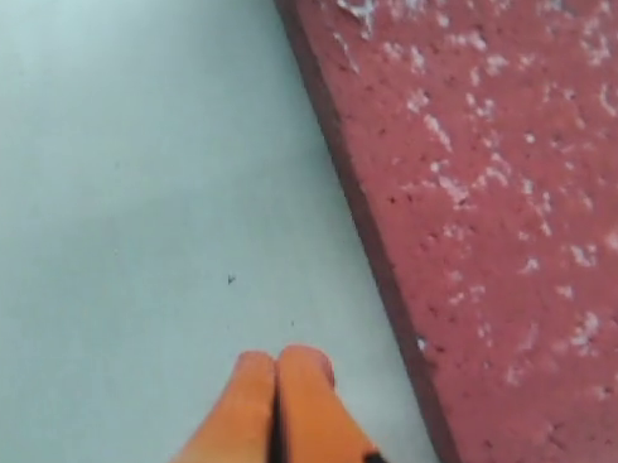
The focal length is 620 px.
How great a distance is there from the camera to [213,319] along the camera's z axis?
0.194 metres

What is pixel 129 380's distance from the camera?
19.2 centimetres

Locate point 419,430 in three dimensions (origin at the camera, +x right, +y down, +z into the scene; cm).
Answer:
(3.4, 6.1, 19.2)

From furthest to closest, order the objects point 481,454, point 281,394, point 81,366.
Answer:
point 81,366
point 481,454
point 281,394

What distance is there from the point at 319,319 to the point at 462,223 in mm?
64

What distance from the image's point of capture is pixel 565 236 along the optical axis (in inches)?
5.77

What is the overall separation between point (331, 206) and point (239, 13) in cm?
7.0

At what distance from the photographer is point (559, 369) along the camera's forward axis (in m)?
0.145

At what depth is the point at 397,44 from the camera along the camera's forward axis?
0.484 ft

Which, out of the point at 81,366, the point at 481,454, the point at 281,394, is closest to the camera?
the point at 281,394

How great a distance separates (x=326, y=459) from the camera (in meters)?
0.079

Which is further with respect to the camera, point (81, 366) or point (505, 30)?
point (81, 366)

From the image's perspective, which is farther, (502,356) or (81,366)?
(81,366)

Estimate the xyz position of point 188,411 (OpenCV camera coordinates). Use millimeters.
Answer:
(-37, 56, 192)

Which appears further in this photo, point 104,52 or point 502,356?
point 104,52

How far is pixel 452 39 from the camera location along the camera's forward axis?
0.484 feet

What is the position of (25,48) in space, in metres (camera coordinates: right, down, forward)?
(-0.093, -0.060, 0.201)

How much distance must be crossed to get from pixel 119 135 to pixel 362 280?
9.1cm

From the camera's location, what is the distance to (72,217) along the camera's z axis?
196 mm

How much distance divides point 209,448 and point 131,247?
12.5 centimetres

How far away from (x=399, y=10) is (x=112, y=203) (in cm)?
10.6

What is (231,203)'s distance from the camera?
0.197 m
